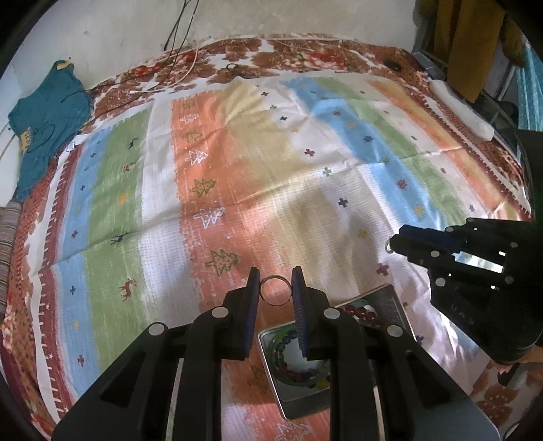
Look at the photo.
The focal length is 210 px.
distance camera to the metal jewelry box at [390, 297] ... 18 cm
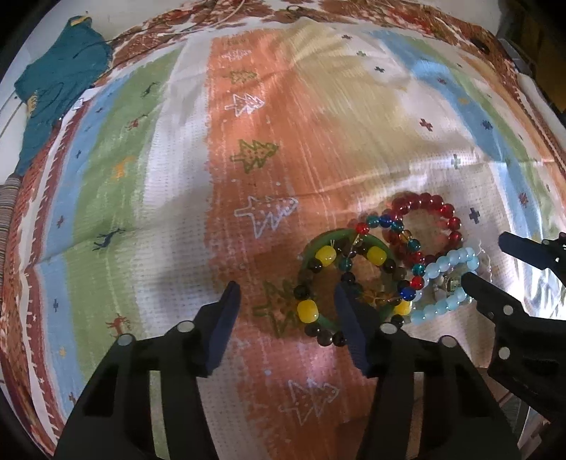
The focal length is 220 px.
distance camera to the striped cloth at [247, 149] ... 18 cm
